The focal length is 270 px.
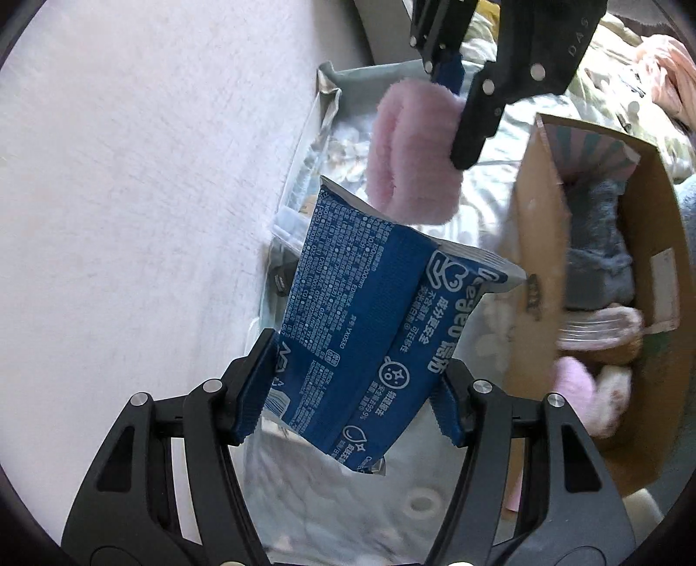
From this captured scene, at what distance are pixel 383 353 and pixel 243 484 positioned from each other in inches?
13.72

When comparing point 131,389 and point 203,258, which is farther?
point 203,258

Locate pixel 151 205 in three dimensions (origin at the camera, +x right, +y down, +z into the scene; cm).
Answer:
(-14.2, -4.9, 15.3)

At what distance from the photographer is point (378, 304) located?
0.085 meters

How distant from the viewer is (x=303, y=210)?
1.096 ft

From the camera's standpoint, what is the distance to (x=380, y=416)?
0.090 m

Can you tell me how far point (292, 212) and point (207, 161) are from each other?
0.125m

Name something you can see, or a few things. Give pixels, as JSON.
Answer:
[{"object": "open cardboard box", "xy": [661, 370]}]

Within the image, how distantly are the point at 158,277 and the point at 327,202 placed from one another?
15.9 cm

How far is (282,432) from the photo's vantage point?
0.917 feet

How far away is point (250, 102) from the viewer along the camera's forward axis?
0.750 ft

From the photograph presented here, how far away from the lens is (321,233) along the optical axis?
3.62 inches

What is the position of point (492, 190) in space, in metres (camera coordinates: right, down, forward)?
(0.174, -0.098, 0.277)

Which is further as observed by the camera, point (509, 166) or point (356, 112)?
point (356, 112)

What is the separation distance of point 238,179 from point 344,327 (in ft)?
0.701

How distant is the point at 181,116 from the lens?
6.23 inches

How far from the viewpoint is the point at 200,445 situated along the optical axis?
0.051 m

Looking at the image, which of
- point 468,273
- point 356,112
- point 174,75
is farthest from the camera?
point 356,112
